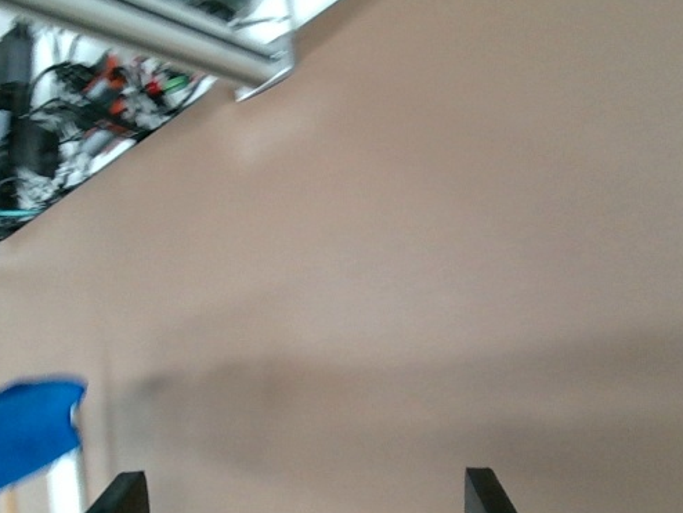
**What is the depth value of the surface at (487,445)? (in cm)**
Looks like 39.1 centimeters.

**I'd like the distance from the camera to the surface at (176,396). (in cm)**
Roughly 66.8 centimeters.

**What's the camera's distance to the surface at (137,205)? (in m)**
Approximately 0.738 meters.

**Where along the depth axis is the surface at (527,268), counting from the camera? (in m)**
The surface at (527,268) sits about 0.376 meters away.

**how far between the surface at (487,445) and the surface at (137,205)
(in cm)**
Straight line: 56.2 centimeters.

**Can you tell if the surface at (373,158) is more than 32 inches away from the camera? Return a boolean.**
False

